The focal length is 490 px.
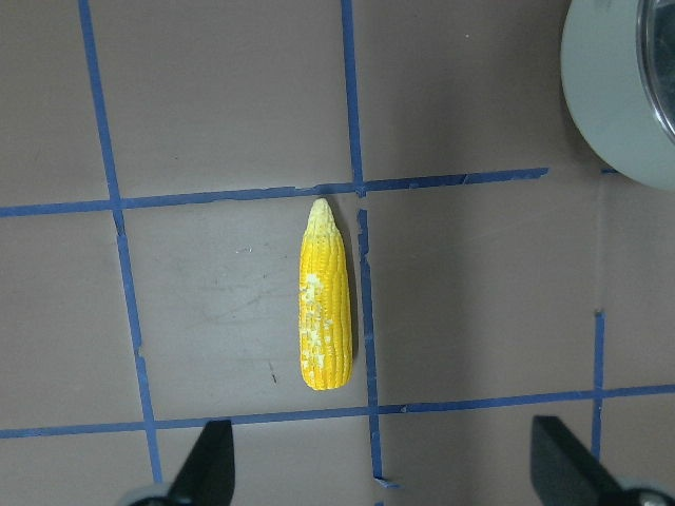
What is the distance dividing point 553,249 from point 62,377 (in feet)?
1.742

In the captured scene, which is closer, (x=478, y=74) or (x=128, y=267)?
(x=478, y=74)

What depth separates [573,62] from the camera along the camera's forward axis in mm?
413

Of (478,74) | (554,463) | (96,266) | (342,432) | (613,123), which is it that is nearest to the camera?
(554,463)

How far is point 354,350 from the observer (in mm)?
516

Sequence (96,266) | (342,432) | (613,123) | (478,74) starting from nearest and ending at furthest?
(613,123) → (478,74) → (96,266) → (342,432)

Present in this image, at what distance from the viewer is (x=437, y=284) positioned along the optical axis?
501 mm

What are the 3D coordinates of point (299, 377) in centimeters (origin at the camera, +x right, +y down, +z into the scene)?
(-4.6, 13.5, 52.2)

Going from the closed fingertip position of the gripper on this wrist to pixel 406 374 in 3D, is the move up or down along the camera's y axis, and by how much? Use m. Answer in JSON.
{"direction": "down", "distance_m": 0.073}

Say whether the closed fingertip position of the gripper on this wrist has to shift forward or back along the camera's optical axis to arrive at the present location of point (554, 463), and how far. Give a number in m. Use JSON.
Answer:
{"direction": "back", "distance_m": 0.031}

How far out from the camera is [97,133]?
470mm

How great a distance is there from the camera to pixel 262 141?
0.472 meters

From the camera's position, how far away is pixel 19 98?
1.518ft

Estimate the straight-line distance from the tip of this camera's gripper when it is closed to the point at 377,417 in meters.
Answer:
0.391

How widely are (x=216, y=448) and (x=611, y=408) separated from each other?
530 millimetres

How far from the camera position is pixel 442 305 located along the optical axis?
0.506 metres

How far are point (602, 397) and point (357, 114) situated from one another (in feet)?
1.309

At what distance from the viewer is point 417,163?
1.564ft

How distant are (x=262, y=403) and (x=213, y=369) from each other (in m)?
0.064

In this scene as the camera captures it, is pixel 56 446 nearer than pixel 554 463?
No

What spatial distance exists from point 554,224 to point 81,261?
0.479 metres

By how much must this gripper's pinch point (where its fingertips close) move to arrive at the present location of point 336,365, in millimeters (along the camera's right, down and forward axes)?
(-17, 52, 317)

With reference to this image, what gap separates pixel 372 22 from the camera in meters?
0.451

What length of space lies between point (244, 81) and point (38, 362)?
0.365 m

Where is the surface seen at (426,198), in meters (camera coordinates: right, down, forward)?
(0.084, -0.053, 0.484)

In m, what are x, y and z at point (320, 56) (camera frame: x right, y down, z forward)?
(-0.021, -0.184, 0.457)

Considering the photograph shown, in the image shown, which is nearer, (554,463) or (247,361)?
(554,463)
